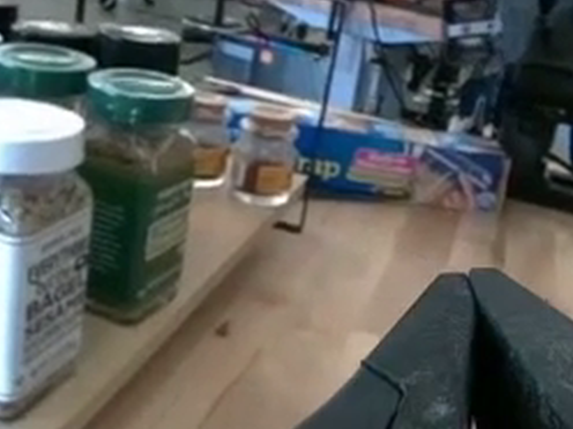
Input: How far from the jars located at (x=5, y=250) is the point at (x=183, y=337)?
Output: Looks like 0.192 meters.
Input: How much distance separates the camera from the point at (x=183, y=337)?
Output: 0.414 meters from the camera.
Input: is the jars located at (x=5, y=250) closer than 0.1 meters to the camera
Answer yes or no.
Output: no
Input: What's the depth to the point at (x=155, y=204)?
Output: I'd say 0.302 meters.
